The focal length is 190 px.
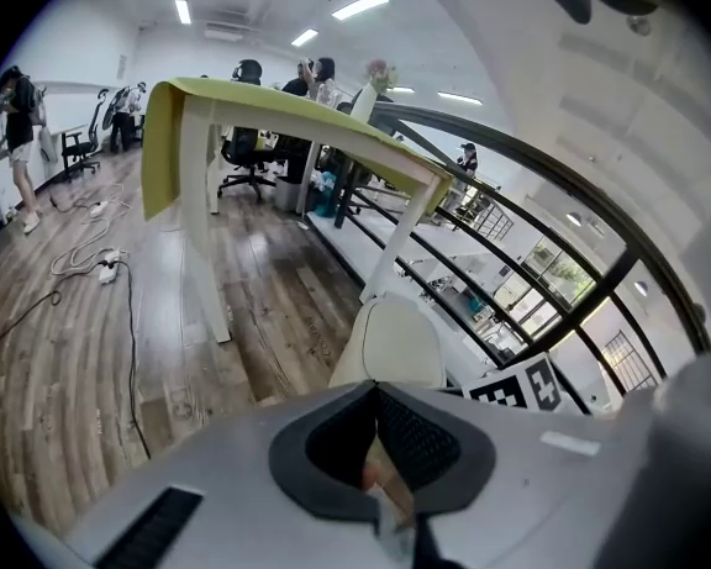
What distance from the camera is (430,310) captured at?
3.406 ft

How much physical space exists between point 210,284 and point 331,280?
70.8 centimetres

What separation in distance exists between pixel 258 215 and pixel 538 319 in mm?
7471

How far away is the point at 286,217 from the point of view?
1.506m

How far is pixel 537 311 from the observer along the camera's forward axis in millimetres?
4391

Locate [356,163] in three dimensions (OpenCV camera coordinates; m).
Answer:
(-0.005, -0.830, 1.152)

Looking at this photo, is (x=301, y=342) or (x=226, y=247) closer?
(x=301, y=342)

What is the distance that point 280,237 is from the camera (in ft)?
4.143

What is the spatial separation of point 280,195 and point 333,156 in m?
0.576

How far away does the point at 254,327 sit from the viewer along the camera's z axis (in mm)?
725

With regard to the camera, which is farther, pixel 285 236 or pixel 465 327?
pixel 285 236

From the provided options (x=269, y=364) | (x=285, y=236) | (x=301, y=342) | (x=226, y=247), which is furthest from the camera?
(x=285, y=236)

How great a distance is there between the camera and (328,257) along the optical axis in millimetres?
1272

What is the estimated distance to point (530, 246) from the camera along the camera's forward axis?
4.403 metres

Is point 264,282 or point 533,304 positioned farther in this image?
point 533,304

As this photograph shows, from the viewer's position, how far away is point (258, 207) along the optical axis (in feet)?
4.899

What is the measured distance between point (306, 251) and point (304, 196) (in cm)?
62.5

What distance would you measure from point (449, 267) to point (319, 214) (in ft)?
3.752

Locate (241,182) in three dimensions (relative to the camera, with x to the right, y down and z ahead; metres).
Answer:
(-1.114, -0.992, 1.544)

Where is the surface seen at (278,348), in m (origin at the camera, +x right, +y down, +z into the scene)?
(-0.310, 0.254, 0.695)

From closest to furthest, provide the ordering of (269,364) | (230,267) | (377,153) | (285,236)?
(377,153) < (269,364) < (230,267) < (285,236)

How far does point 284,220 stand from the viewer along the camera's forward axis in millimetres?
1460

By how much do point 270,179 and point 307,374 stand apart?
2.120 m
